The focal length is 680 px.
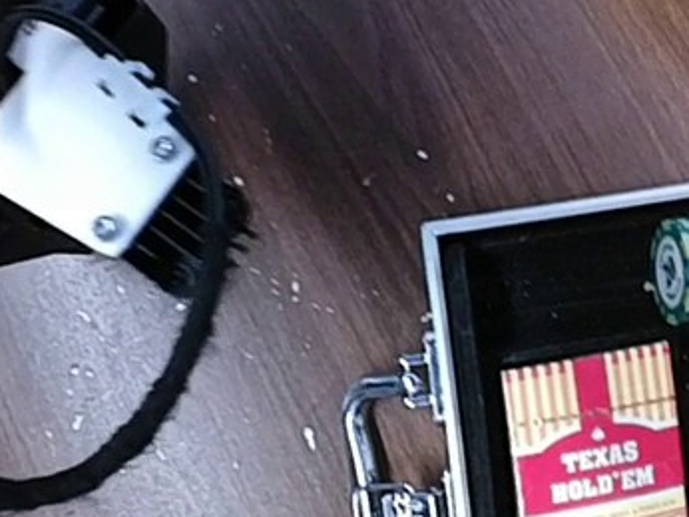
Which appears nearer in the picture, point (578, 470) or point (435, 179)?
point (578, 470)

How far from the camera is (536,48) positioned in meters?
0.279

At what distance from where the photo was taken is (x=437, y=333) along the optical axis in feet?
0.765

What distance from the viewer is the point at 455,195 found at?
0.274 meters

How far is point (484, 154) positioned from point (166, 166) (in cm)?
15.3

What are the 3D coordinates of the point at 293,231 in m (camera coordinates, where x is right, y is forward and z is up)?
(-0.021, 0.279, 0.011)

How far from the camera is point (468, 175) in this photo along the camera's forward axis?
10.81 inches

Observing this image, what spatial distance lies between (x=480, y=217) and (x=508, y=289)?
1.42 inches

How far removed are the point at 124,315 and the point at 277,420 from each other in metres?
0.080

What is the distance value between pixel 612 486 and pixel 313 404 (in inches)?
4.75

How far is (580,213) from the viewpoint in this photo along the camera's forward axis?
0.770 feet

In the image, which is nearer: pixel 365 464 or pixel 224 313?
pixel 365 464

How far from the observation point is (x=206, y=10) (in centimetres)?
29.8

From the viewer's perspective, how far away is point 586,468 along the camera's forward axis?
22.8 centimetres

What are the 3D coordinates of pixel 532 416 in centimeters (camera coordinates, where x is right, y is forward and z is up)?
(6.8, 23.4, -5.8)

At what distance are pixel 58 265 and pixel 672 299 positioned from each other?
0.258 meters

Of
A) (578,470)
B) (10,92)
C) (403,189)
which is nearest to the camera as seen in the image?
(10,92)

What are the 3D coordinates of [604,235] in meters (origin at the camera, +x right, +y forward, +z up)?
(0.099, 0.244, 0.008)

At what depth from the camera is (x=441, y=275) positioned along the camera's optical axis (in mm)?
237

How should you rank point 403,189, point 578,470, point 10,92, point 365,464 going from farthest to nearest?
point 403,189 → point 365,464 → point 578,470 → point 10,92

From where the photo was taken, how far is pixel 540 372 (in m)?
0.236

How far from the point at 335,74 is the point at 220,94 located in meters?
0.052
